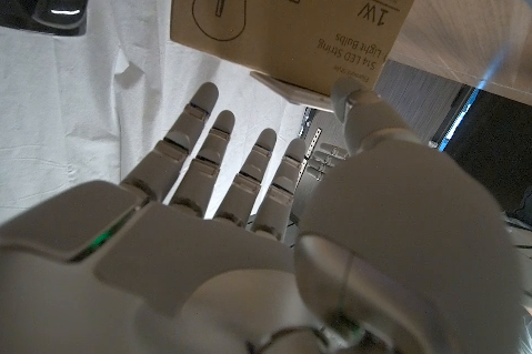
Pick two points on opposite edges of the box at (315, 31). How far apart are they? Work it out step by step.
Physical span ≈ 15.3 cm
Edges: (171, 31), (399, 31)
Span in pixels = 399 − 171 = 228 px
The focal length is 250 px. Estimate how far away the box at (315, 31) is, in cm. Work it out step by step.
Depth = focal length × physical span / span in pixels = 250 × 15.3 / 228 = 16.8 cm
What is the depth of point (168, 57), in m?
0.662
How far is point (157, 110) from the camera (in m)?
0.680
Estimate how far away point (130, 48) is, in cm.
58.7
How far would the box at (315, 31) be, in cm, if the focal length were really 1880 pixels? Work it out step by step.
Depth = focal length × physical span / span in pixels = 1880 × 15.3 / 228 = 126.2 cm
